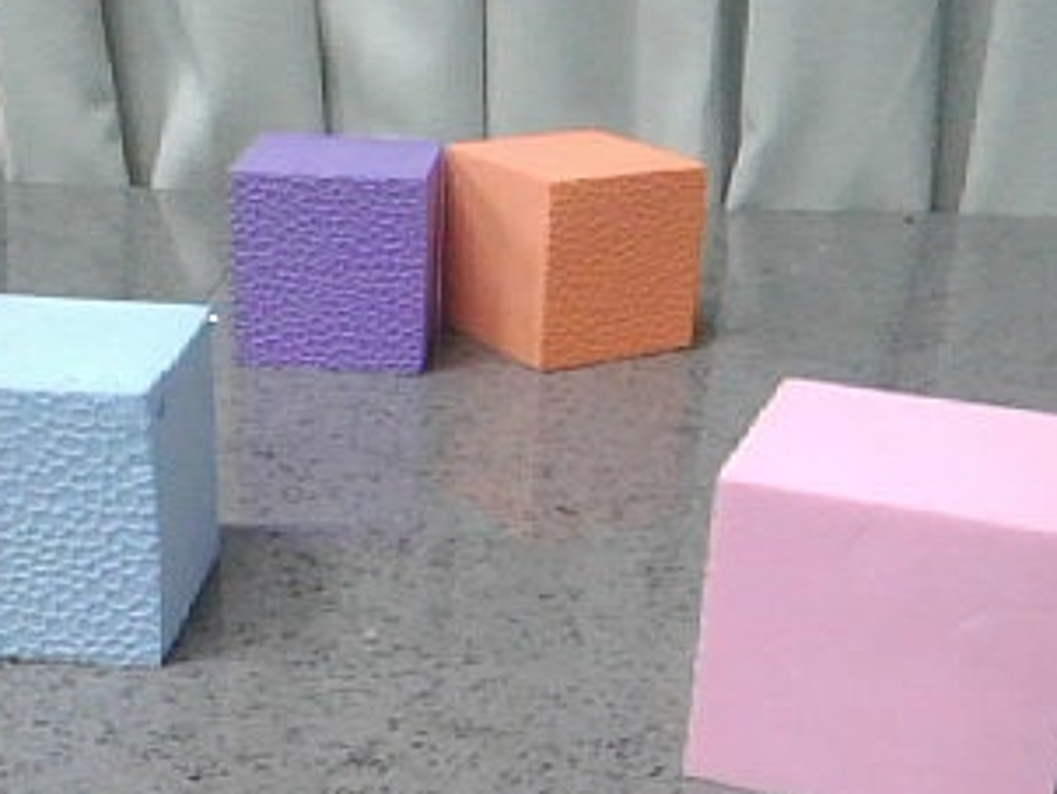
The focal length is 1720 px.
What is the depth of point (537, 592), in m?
0.390
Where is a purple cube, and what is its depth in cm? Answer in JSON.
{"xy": [334, 215], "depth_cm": 51.3}
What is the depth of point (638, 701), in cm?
34.4
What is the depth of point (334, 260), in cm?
51.9
